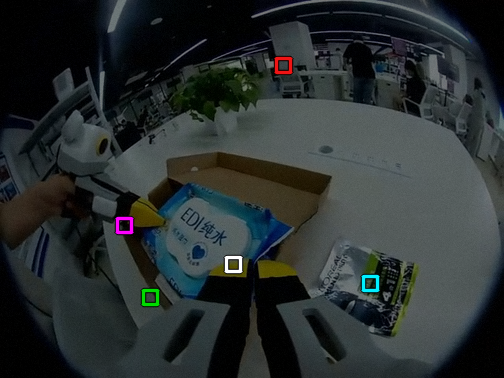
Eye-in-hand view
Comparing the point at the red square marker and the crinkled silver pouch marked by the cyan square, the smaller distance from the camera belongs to the crinkled silver pouch marked by the cyan square.
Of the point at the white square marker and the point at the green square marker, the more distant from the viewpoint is the point at the green square marker.
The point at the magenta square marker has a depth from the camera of 25.4 cm.
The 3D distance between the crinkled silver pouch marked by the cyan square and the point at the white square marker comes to 20.3 cm.
